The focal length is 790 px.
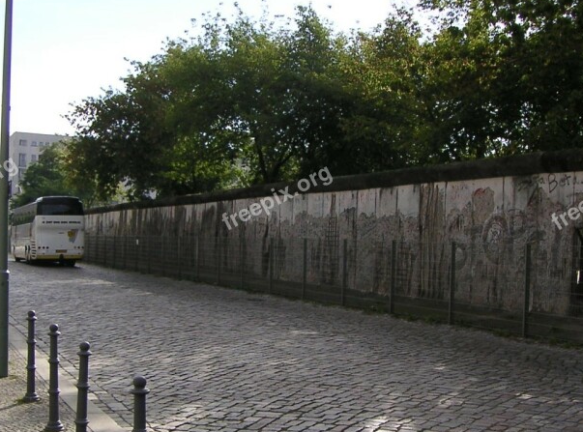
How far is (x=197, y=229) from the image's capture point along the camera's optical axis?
28615 mm

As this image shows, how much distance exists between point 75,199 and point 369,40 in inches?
717

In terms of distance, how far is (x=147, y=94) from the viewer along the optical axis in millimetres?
38015

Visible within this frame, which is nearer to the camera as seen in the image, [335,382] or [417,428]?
[417,428]

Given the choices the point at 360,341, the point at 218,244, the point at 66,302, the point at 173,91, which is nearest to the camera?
the point at 360,341

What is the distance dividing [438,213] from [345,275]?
2843 mm

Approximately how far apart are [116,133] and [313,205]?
67.2ft

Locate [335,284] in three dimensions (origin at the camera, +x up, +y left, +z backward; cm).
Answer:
(-161, -104, -1856)

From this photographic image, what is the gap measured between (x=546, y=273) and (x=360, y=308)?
544 cm

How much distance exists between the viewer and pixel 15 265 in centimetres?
4029

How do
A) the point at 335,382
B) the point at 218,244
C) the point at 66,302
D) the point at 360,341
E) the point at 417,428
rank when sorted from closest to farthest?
the point at 417,428, the point at 335,382, the point at 360,341, the point at 66,302, the point at 218,244

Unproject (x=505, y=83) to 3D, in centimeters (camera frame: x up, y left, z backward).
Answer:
(290, -469, -1738)

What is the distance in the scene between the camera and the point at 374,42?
2715 cm

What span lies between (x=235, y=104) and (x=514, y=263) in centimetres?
1615

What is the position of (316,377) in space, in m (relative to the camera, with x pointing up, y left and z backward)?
(-1.85, -0.29, -9.06)

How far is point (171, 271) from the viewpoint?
2915cm

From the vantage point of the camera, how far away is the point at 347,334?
1303cm

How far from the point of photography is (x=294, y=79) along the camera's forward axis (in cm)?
2729

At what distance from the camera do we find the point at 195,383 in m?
8.76

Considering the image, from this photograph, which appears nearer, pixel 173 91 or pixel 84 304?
pixel 84 304

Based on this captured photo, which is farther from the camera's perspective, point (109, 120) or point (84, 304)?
point (109, 120)

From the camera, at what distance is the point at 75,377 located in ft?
30.6

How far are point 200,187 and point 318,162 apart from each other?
11.7 m
